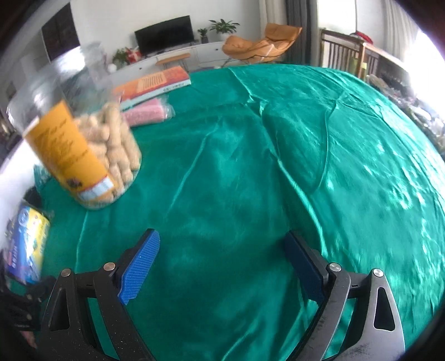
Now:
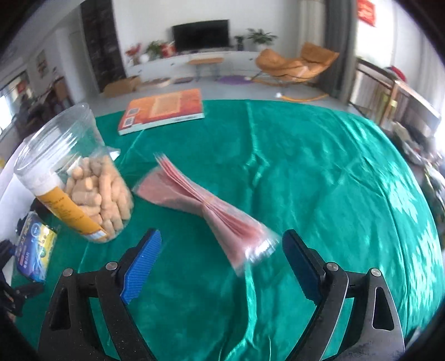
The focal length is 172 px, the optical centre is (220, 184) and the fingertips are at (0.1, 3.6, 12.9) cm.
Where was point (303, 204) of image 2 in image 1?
[313, 122]
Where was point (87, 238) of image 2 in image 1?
[88, 197]
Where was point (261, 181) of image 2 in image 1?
[265, 111]
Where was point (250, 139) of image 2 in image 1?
[244, 87]
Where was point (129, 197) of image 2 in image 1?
[136, 145]
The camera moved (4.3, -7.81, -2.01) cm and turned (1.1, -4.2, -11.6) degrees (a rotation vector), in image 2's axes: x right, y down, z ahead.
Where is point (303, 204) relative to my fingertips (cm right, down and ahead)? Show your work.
Match in image 1: (313, 122)
Lens distortion: too large to triangulate
Depth by eye ≈ 21.0 cm
Right of the camera ≈ 11.0 cm
Down from the camera ≈ 2.7 cm
From the fingertips = (right, down, depth) - fingertips = (11.0, 2.7, 21.0) - (0.1, 3.6, 12.9) = (10.9, -0.9, 8.1) cm
Would closing now pinch that exact spot? no
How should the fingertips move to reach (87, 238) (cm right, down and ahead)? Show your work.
Match in image 1: (88, 197)
Lens distortion: too large to triangulate
Depth by eye ≈ 16.4 cm
Right of the camera ≈ -17.1 cm
Down from the camera ≈ 7.0 cm
From the fingertips = (right, down, depth) - fingertips = (-17.1, 7.0, 16.4) - (0.1, 3.6, 12.9) = (-17.2, 3.4, 3.5) cm
Would closing now pinch that exact spot? no
